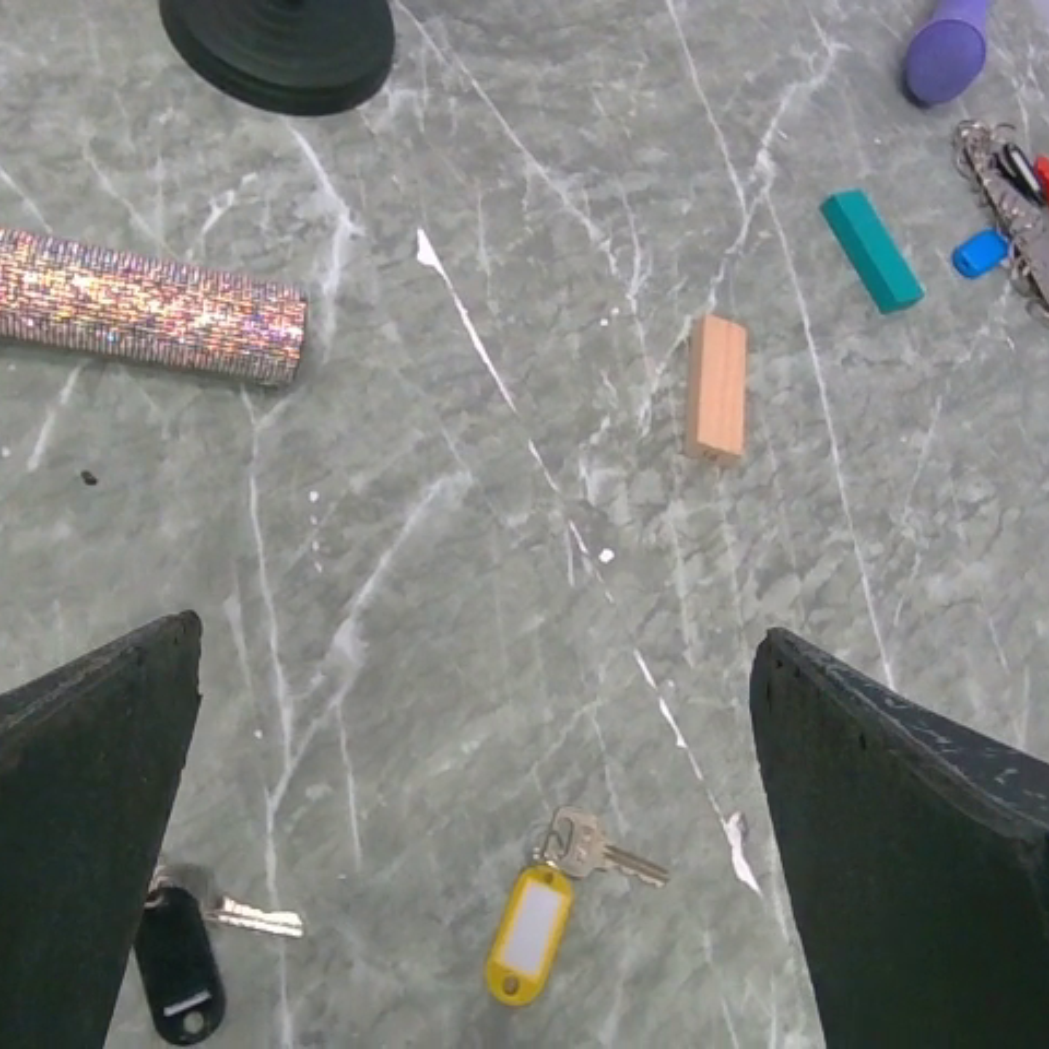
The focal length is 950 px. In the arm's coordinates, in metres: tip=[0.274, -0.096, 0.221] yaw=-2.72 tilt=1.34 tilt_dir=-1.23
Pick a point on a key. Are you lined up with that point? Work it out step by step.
Key: at (573, 851)
Spot straight below the gripper: (286, 818)
Gap right in the picture ≈ 0.110 m
Gap up in the picture ≈ -0.007 m
Picture right, in the arm's axes = (cos(yaw), sin(yaw)) = (cos(-2.72), sin(-2.72)) = (-0.912, -0.409)
Picture up, in the arm's axes = (-sin(yaw), cos(yaw)) = (0.409, -0.912)
Move = gap right · picture right + gap up · picture up = 0.110 · (-0.912, -0.409) + (-0.007) · (0.409, -0.912) = (-0.103, -0.039) m
New position = tip + move = (0.274, -0.096) + (-0.103, -0.039) = (0.171, -0.135) m
Length of the move = √((-0.103)² + (-0.039)²) = 0.110 m
Lined up (within 0.02 m)? 0.110 ≥ 0.02, so no
